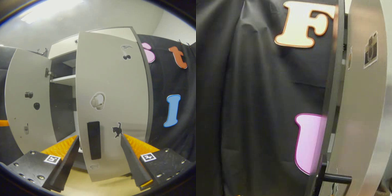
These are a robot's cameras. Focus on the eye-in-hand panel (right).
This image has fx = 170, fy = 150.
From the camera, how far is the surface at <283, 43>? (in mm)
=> Approximately 680 mm.
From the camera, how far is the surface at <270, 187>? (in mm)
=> Approximately 643 mm.
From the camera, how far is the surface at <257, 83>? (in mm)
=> Approximately 662 mm.
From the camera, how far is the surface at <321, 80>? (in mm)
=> Approximately 652 mm.
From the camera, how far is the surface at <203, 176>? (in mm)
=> Approximately 485 mm.
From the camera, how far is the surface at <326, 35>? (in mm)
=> Approximately 668 mm.
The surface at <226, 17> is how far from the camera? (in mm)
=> Approximately 625 mm.
